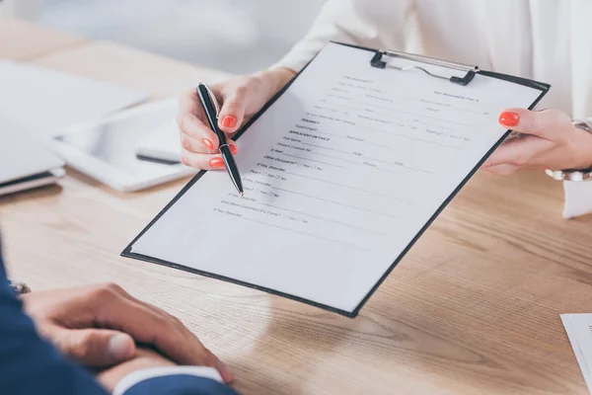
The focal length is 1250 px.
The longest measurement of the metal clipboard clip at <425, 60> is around 3.5 inches.
